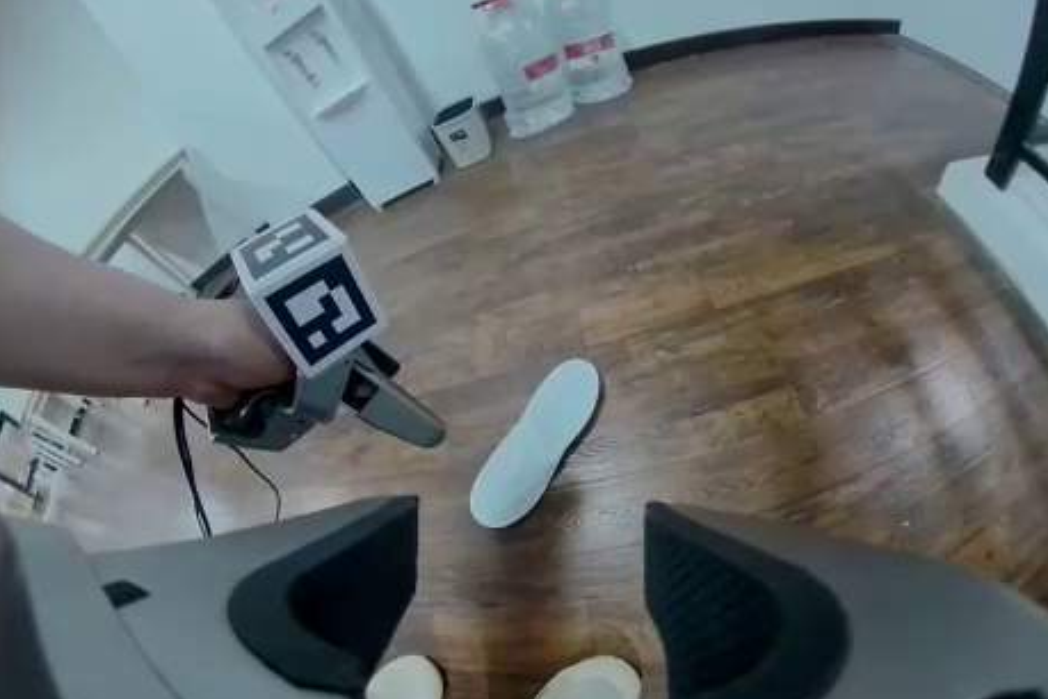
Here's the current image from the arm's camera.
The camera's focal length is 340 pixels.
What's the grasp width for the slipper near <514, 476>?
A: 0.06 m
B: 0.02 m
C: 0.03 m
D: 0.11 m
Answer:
D
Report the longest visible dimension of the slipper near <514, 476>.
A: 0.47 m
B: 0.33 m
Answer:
B
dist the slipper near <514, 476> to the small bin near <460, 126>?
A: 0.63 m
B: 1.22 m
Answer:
B
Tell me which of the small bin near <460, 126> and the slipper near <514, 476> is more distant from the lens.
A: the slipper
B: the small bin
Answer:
B
